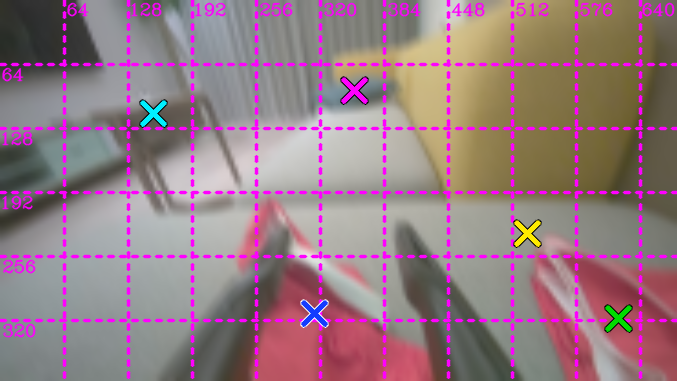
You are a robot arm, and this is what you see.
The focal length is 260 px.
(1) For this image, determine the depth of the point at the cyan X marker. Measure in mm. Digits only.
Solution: 958
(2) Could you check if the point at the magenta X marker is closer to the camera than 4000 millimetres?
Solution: yes
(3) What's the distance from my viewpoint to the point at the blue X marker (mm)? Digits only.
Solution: 192
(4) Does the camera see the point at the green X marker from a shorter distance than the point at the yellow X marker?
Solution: yes
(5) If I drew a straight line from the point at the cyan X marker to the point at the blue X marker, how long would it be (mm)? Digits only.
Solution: 1114
